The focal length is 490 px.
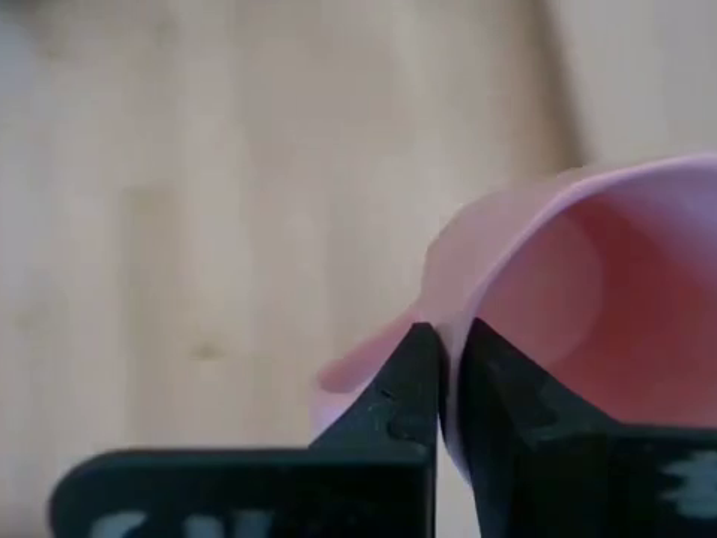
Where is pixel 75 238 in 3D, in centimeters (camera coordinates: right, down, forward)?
(-19.8, -2.1, 35.4)

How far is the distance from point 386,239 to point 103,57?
257 mm

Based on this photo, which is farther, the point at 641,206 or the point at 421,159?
the point at 421,159

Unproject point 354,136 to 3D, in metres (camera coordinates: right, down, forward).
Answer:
(-0.002, -0.098, 0.361)

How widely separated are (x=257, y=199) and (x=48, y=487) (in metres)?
0.230

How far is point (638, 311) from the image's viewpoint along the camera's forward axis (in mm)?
162

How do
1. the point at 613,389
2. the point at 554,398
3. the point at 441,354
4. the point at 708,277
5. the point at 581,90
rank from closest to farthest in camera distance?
1. the point at 554,398
2. the point at 441,354
3. the point at 708,277
4. the point at 613,389
5. the point at 581,90

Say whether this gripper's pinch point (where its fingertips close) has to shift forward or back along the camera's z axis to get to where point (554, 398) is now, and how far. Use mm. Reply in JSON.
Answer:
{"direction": "back", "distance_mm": 39}

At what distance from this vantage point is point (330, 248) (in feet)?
1.134

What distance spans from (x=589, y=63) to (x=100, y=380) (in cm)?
39.3

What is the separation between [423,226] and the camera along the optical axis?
13.64 inches

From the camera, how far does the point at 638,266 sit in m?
0.158

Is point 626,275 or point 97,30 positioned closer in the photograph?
point 626,275

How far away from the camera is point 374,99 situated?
367 mm

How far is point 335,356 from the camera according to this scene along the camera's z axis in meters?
0.331

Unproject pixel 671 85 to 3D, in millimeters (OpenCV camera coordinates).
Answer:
(214, -125, 316)

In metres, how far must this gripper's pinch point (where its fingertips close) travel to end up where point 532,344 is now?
0.084

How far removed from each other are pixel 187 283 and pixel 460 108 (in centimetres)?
23.6

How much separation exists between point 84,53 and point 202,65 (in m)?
0.090

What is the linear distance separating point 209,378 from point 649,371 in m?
0.267

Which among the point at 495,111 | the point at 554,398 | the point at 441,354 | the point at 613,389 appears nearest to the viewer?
the point at 554,398

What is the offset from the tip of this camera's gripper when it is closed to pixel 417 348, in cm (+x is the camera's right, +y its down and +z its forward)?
(-0.7, -0.4, -1.7)

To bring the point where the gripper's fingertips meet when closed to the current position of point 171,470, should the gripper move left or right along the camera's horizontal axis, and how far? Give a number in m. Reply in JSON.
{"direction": "left", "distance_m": 0.032}

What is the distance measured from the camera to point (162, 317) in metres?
0.341

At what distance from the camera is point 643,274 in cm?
15.8

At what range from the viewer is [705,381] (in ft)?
0.456
